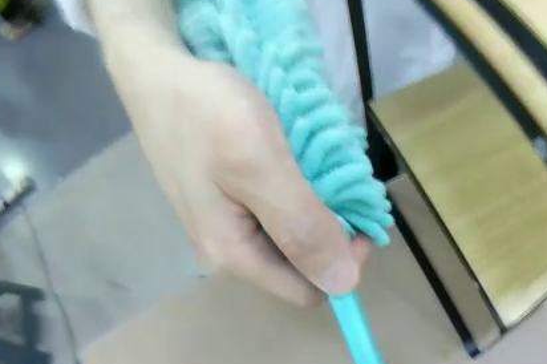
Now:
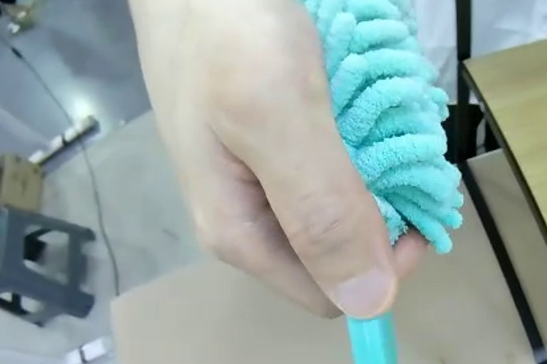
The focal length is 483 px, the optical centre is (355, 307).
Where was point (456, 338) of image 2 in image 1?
[393, 341]
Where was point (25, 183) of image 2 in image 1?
out of view
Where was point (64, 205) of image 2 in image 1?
[10, 267]
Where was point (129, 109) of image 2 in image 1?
[64, 166]
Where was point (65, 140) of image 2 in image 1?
[6, 202]
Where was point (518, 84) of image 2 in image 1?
[415, 118]
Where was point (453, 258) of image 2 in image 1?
[382, 272]
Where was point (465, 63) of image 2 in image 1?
[370, 104]
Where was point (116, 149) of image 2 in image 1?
[55, 206]
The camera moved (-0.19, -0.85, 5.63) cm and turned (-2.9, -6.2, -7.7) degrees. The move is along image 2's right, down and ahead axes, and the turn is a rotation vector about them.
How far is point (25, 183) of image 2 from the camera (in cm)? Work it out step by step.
In image 1: out of view, so can't triangulate
Estimated depth: about 163.8 cm
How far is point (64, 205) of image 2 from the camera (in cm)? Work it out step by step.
In image 1: (10, 267)
Lens distortion: too large to triangulate
Estimated depth: about 169.5 cm
